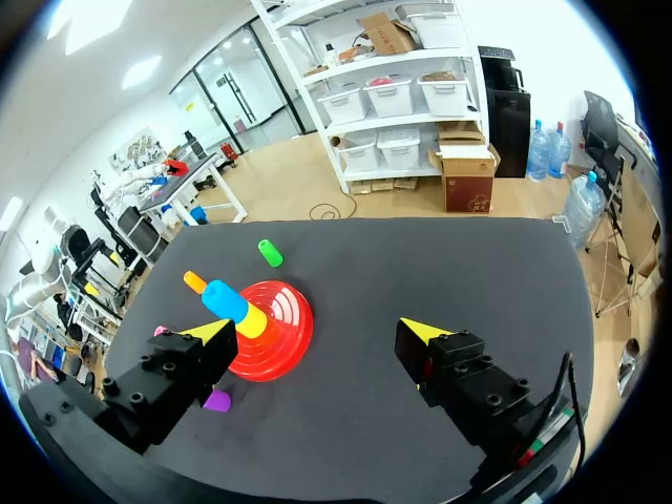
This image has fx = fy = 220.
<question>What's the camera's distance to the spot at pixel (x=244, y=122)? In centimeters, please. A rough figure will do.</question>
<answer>about 379 cm</answer>
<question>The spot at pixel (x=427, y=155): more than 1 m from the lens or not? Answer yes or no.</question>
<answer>yes</answer>
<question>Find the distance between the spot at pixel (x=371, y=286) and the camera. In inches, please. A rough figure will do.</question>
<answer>about 13 in</answer>
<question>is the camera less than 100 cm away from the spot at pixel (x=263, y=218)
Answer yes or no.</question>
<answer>no</answer>
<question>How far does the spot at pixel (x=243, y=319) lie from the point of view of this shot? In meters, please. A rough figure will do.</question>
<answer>about 0.27 m</answer>
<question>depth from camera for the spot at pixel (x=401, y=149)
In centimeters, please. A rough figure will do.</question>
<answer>about 135 cm</answer>
